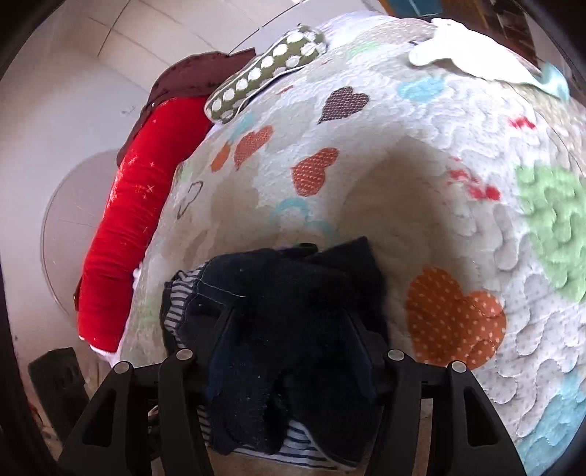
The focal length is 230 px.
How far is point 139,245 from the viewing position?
0.554 metres

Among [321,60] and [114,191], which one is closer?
[321,60]

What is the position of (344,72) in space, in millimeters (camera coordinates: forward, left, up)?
(260, -87, 278)

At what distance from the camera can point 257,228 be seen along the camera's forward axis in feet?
0.740

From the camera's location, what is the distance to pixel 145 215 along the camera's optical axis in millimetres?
560

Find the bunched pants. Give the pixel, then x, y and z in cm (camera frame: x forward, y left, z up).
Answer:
[293,293], at (11.3, -0.2, -2.1)

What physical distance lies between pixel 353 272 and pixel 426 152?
10.3 cm

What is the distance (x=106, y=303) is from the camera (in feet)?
1.465

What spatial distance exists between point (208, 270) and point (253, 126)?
0.337 meters

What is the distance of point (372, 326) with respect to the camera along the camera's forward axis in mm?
108

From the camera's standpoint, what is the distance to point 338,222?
15.9 cm

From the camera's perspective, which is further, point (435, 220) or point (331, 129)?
point (331, 129)

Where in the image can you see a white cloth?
(457, 51)

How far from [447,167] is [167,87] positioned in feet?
3.209

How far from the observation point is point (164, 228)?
0.503 m

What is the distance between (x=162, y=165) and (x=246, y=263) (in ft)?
2.165

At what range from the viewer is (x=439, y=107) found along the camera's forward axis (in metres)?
0.127

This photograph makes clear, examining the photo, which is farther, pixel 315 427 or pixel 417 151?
pixel 417 151

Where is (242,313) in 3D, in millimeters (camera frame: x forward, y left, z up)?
(117, 25, -33)
